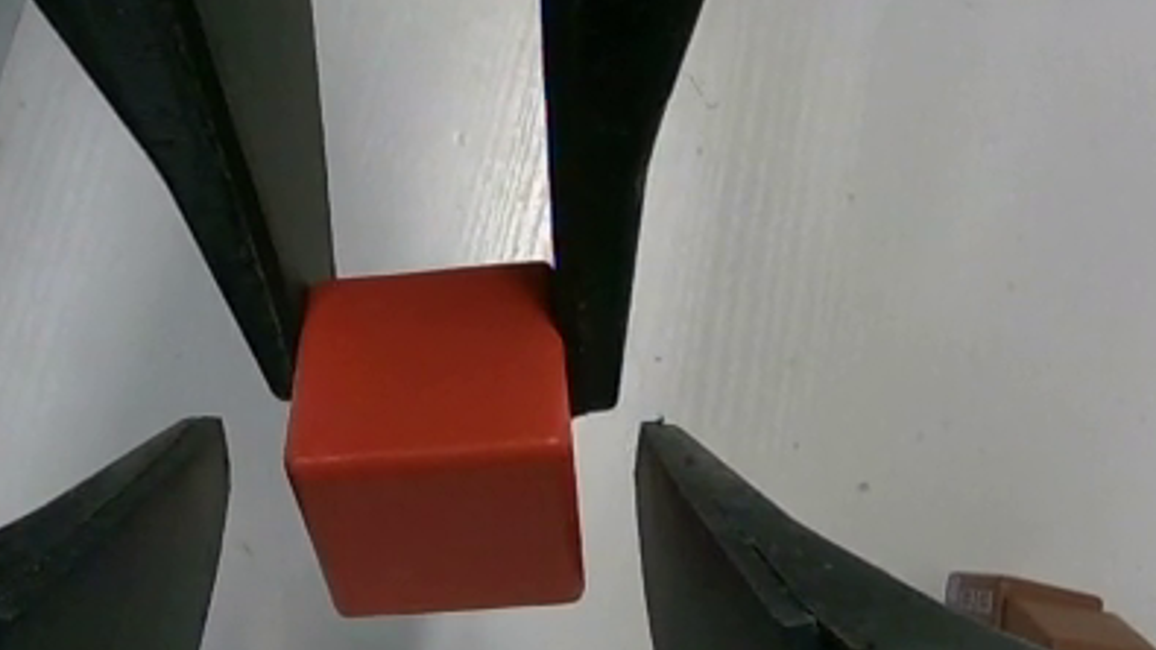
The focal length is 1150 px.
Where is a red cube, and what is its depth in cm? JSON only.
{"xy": [428, 420], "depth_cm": 12.0}
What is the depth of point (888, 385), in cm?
34.1
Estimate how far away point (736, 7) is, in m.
0.362
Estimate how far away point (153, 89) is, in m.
0.108
